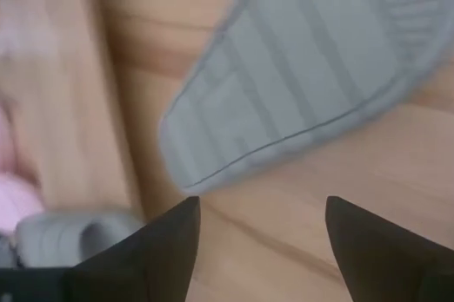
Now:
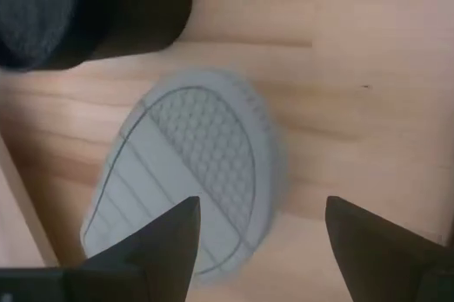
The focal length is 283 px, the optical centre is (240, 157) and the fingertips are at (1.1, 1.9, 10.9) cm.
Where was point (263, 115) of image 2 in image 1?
out of view
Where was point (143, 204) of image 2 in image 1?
[273, 41]
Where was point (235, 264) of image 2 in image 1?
[386, 104]
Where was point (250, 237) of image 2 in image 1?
[421, 64]
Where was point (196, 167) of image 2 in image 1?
out of view
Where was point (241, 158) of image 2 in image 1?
out of view
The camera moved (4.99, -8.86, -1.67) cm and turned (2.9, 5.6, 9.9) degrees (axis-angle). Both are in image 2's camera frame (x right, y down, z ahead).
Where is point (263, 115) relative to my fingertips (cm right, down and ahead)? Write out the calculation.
Match in image 1: out of view, so can't triangulate
Depth ≈ 13.2 cm
Right of the camera = (x - centre x) * depth / focal length = (263 - 240) * 13.2 / 283 = 1.1 cm
Down from the camera = (y - centre y) * depth / focal length = (115 - 157) * 13.2 / 283 = -2.0 cm
Offset = (right, down, depth) - fingertips = (1.1, -2.0, 13.2) - (1.1, 1.9, 10.9) = (0.0, -3.9, 2.3) cm
Would closing now pinch that exact spot? no
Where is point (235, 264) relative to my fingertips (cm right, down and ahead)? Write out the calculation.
Match in image 1: (386, 104)
Lens distortion: small
With the camera's turn undone = (386, 104) rotated by (-2.9, -5.6, -9.9) degrees = (342, 100)
Shift in y = 100 - 264 = -164 px
Pixels from centre = 100 - 157 = -57 px
Depth = (focal length * move down - pixels from centre * move ahead) / shift = (283 * (-8.86) - (-57) * (-1.67)) / (-164) = (-2507.38 - 95.19) / (-164) = -2602.57 / (-164) = 15.9 cm
Right of the camera = (x - centre x) * depth / focal length = (235 - 240) * 15.9 / 283 = -0.3 cm
Down from the camera = (y - centre y) * depth / focal length = (264 - 157) * 15.9 / 283 = 6.0 cm
Offset = (right, down, depth) - fingertips = (-0.3, 6.0, 15.9) - (1.1, 1.9, 10.9) = (-1.4, 4.1, 5.0) cm
Would closing now pinch that exact spot? no
